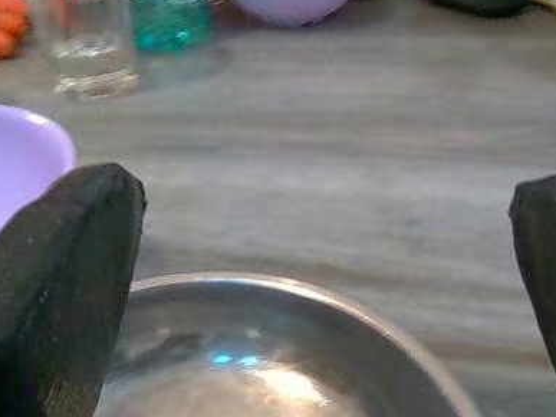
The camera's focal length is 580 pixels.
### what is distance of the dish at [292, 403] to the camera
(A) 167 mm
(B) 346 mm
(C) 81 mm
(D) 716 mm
A

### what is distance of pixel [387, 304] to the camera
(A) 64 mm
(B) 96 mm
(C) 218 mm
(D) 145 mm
C

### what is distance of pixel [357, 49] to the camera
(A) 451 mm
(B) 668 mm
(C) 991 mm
A

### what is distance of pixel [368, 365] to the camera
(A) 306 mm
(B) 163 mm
B

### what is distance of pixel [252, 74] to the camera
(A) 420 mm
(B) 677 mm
A

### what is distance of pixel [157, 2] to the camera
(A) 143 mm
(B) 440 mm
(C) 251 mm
B

